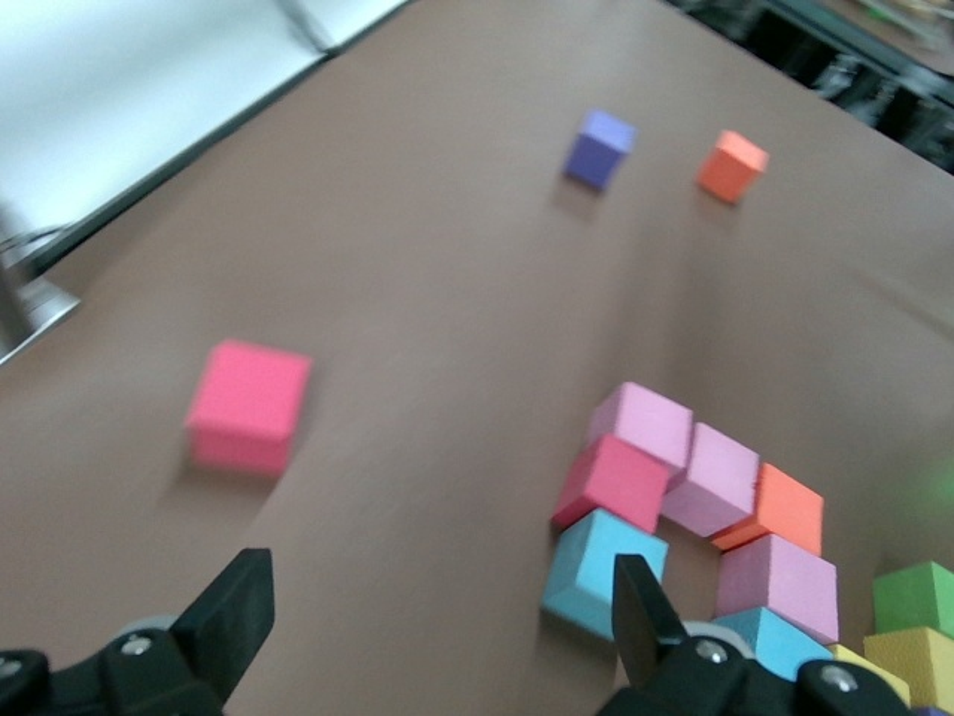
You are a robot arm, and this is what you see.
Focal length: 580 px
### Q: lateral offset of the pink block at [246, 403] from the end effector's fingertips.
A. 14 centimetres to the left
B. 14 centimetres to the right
A.

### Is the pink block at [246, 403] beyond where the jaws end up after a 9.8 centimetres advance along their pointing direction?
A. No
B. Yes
B.

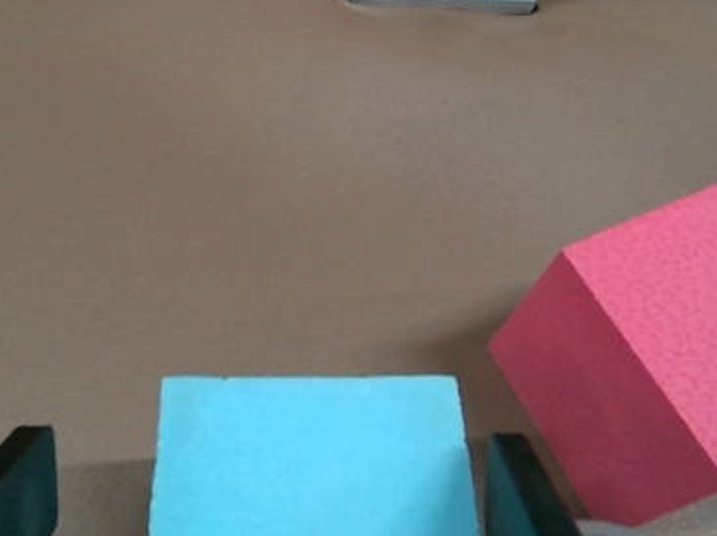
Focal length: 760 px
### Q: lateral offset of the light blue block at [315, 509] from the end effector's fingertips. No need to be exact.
1 centimetre to the right

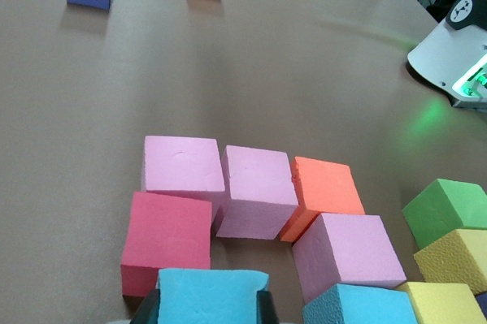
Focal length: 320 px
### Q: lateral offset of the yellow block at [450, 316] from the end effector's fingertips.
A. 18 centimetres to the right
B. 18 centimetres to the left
A.

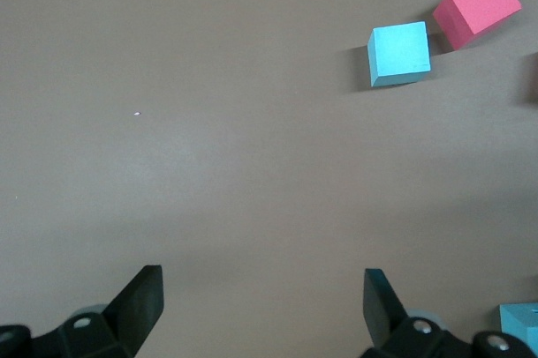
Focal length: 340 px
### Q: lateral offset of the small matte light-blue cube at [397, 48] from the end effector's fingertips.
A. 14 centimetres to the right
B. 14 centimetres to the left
A.

